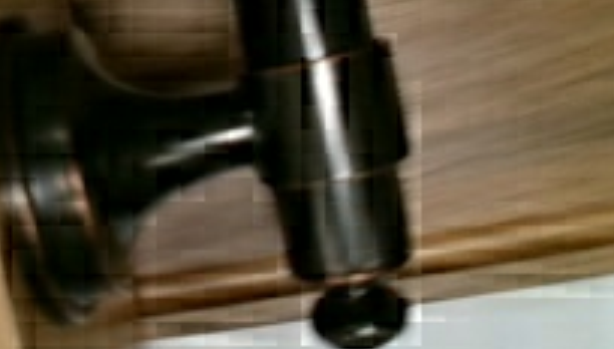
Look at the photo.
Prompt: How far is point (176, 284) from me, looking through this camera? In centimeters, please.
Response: 22.6 centimeters

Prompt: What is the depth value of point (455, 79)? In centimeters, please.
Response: 21.8 centimeters

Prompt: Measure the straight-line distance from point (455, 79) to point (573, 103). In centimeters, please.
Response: 2.8 centimeters

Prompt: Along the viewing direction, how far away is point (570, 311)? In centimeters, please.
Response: 24.9 centimeters

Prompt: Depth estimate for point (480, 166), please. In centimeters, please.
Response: 22.3 centimeters

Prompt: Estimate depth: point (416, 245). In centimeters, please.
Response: 22.6 centimeters

